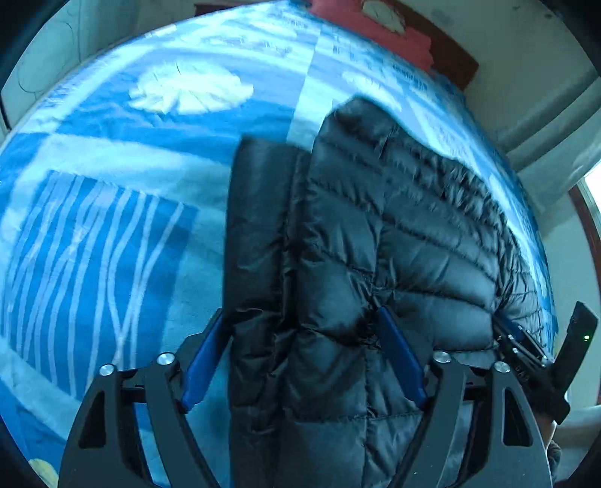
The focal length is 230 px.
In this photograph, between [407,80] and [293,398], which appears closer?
[293,398]

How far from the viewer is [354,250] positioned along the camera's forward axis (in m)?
0.114

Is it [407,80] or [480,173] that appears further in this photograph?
[407,80]

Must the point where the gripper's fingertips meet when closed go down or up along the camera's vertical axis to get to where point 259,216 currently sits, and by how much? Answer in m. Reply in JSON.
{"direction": "up", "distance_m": 0.051}

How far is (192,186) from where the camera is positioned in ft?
0.433

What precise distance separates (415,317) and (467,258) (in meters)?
0.091

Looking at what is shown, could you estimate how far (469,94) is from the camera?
1.081 metres

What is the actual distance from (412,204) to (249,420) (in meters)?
0.168

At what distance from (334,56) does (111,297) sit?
0.555m

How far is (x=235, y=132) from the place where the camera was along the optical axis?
0.529 feet

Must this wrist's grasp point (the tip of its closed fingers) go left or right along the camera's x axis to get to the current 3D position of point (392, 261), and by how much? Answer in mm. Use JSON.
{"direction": "right", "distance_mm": 55}

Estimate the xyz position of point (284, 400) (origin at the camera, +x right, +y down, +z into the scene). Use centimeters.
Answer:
(-0.8, 6.5, 8.5)

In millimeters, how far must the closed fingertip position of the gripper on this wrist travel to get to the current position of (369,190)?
83

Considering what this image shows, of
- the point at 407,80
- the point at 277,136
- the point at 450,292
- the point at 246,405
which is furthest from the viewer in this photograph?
the point at 407,80

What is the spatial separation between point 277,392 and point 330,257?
0.218ft

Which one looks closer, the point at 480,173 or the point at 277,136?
the point at 277,136

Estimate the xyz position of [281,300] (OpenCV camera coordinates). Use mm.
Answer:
(-10, 22, 100)

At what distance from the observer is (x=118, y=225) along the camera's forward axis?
0.343 ft

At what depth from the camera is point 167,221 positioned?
0.389 feet

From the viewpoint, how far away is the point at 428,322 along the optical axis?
5.29 inches

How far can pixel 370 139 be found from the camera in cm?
15.0

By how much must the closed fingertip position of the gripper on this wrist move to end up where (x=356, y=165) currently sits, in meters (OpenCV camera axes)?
(0.033, -0.088, 0.004)

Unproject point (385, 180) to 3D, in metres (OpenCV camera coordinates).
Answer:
(0.057, -0.049, 0.148)

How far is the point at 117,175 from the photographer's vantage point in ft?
0.368

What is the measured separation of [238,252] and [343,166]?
7.9 cm

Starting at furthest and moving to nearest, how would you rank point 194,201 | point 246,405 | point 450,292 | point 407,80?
point 407,80 > point 450,292 > point 194,201 > point 246,405

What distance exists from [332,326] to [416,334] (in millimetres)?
37
